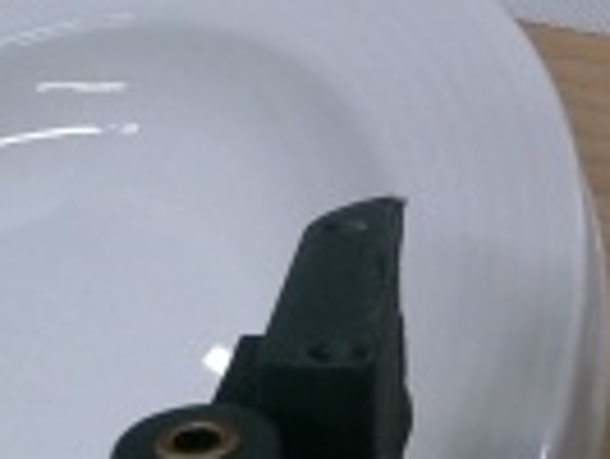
**dist point <153, 314> to point <543, 305> in mm?**
91mm

**dist point <80, 254> to point <502, 135> in mm?**
100mm

**dist point <295, 355> to point <245, 176> in mm?**
120mm

**Guess how far point <502, 135> is from the lens. I need it in mm.**
143mm

**From the camera, how far is point <295, 355> in mm?**
73mm

**Is point <543, 305> nearer to the camera than point <112, 259>, or the other way round?**
point <543, 305>

**Depth reading at point <153, 314> in mm?**
193mm

**What's the camera's distance to point <245, 176> in mm?**
192mm

